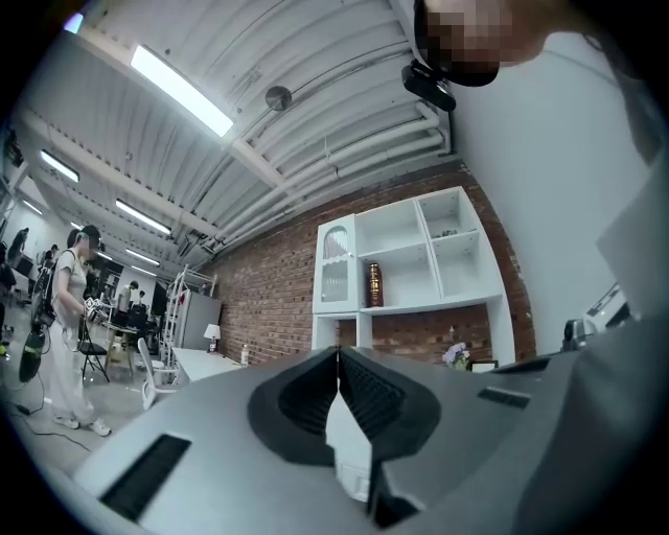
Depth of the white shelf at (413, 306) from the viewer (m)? 0.681
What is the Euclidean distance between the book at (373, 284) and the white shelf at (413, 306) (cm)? 26.4
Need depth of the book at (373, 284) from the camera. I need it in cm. 88.6
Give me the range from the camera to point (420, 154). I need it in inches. 45.0
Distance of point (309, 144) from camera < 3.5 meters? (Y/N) Y
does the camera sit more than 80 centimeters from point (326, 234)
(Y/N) Y
